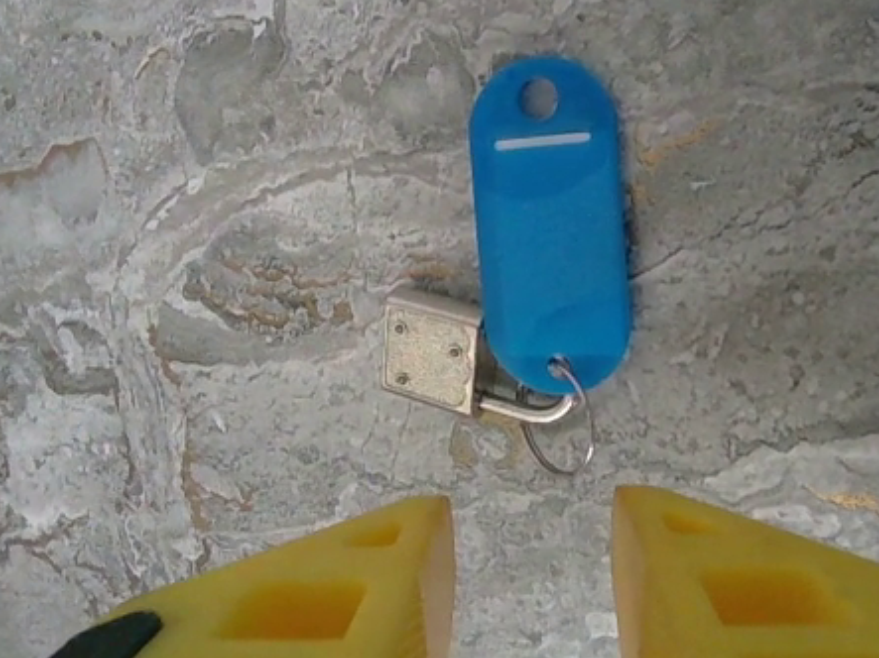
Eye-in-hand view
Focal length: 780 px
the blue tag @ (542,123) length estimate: 4.8 centimeters
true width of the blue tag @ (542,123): 2.1 centimeters
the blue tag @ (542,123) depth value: 10.6 centimeters
